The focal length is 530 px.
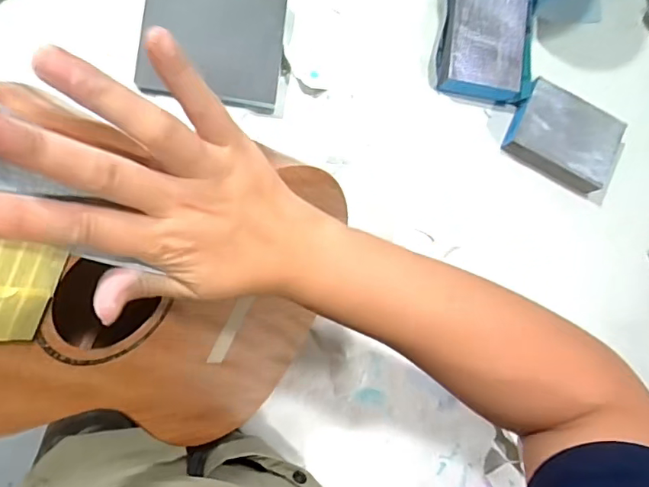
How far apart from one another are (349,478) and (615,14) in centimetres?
52.3

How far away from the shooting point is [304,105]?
1.588ft

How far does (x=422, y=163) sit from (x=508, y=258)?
0.12 m

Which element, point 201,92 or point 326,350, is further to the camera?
point 326,350

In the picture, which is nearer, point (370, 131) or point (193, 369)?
point (193, 369)

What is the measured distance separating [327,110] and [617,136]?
0.28 meters

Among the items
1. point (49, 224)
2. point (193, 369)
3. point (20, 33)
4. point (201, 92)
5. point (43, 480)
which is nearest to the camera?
point (49, 224)

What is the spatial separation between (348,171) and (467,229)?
0.12 metres

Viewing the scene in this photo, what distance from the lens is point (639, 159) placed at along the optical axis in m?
0.53

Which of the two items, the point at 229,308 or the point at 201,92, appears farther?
the point at 229,308

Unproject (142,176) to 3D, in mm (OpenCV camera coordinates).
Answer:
(-75, -27, 219)

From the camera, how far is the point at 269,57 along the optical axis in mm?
469

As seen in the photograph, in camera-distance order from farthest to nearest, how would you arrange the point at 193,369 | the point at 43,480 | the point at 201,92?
the point at 43,480, the point at 193,369, the point at 201,92

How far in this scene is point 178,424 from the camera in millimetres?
334

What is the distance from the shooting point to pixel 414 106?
0.50 meters

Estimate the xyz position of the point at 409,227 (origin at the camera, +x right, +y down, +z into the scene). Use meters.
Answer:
(0.078, -0.014, 0.489)

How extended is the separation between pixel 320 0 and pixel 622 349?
44.4 centimetres

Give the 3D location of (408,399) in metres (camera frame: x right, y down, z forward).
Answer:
(0.075, 0.139, 0.462)

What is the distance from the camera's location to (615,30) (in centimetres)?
55.0

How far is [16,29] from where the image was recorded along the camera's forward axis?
1.475ft

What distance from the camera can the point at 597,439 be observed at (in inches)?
10.43

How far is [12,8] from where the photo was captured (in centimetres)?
45.0

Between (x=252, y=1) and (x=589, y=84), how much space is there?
34.4 centimetres
